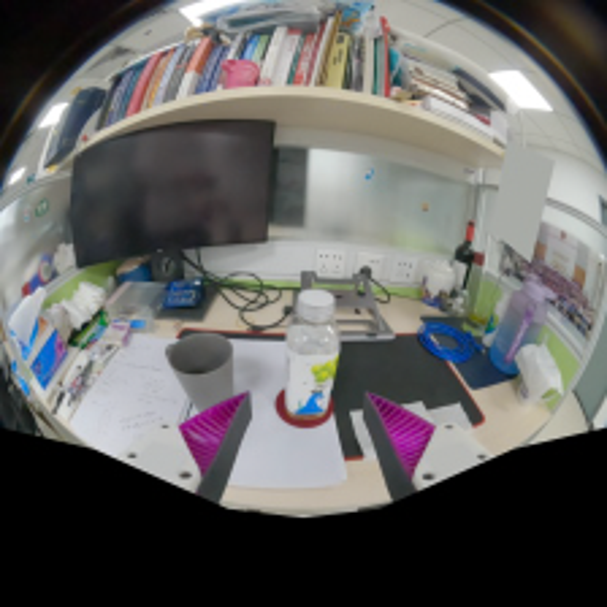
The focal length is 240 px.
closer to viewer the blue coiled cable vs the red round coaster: red round coaster
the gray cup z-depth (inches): 12.7
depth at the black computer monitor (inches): 17.2
